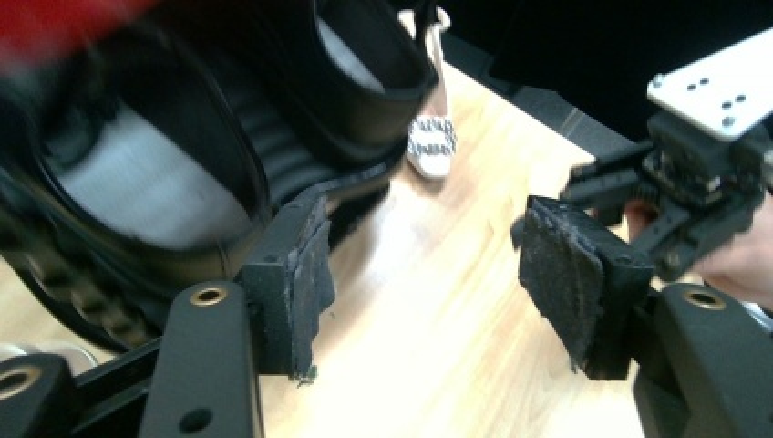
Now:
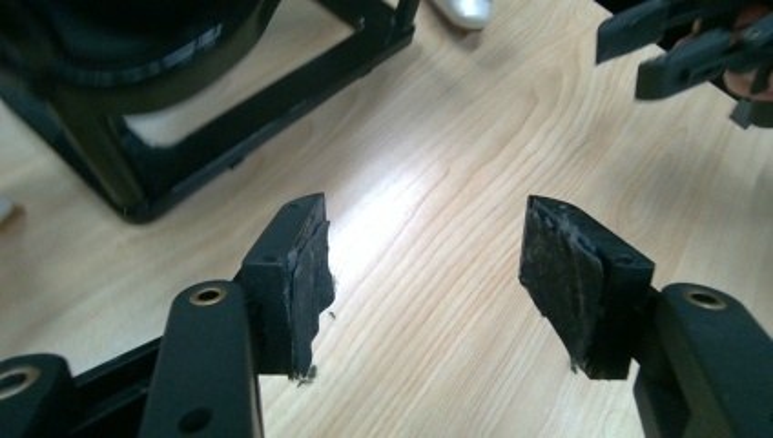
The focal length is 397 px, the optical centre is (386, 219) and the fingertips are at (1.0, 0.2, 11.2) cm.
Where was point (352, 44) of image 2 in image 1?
[341, 213]
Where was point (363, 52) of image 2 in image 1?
[349, 215]
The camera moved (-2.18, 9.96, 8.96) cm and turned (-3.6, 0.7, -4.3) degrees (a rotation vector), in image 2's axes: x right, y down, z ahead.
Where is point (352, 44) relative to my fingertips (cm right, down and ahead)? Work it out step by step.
Same point in image 1: (341, 213)
Lens distortion: small
With the camera's turn undone = (341, 213) rotated by (3.6, -0.7, 4.3) degrees = (337, 184)
Shift in y = 184 - 44 = 140 px
Pixels from centre = 184 - 219 = -35 px
Depth = (focal length * move down - pixels from centre * move ahead) / shift = (397 * 9.96 - (-35) * 8.96) / 140 = (3954.12 - (-313.6)) / 140 = 4267.72 / 140 = 30.5 cm
Right of the camera = (x - centre x) * depth / focal length = (352 - 386) * 30.5 / 397 = -2.6 cm
Down from the camera = (y - centre y) * depth / focal length = (44 - 219) * 30.5 / 397 = -13.4 cm
Offset = (right, down, depth) - fingertips = (-2.6, -13.4, 30.5) - (1.0, 0.2, 11.2) = (-3.6, -13.6, 19.3) cm
Between the fingers? no
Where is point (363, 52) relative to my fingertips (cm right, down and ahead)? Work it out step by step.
Same point in image 1: (349, 215)
Lens distortion: small
With the camera's turn undone = (349, 215) rotated by (3.6, -0.7, 4.3) degrees = (345, 187)
Shift in y = 187 - 52 = 135 px
Pixels from centre = 187 - 219 = -32 px
Depth = (focal length * move down - pixels from centre * move ahead) / shift = (397 * 9.96 - (-32) * 8.96) / 135 = (3954.12 - (-286.72)) / 135 = 4240.84 / 135 = 31.4 cm
Right of the camera = (x - centre x) * depth / focal length = (363 - 386) * 31.4 / 397 = -1.8 cm
Down from the camera = (y - centre y) * depth / focal length = (52 - 219) * 31.4 / 397 = -13.2 cm
Offset = (right, down, depth) - fingertips = (-1.8, -13.2, 31.4) - (1.0, 0.2, 11.2) = (-2.8, -13.4, 20.2) cm
Between the fingers? no
